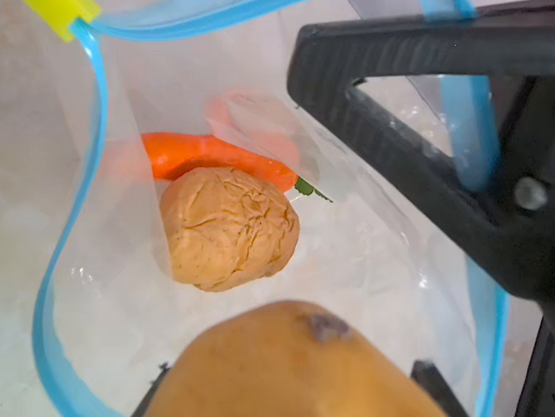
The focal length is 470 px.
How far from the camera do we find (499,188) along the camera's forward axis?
0.381ft

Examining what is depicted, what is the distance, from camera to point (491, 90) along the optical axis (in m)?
0.119

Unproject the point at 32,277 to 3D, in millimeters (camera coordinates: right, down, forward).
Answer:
(-148, 36, 297)

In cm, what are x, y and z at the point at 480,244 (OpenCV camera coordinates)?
(5.0, 0.7, 11.6)

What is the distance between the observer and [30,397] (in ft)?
0.922

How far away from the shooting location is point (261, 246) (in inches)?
9.25

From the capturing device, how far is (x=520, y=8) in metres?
0.112

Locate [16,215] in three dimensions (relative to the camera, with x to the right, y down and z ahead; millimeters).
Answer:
(-163, 1, 301)

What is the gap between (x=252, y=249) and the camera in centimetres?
23.2

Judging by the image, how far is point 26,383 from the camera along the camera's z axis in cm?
28.2

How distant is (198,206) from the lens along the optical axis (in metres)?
0.223

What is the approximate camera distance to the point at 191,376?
7.3 centimetres
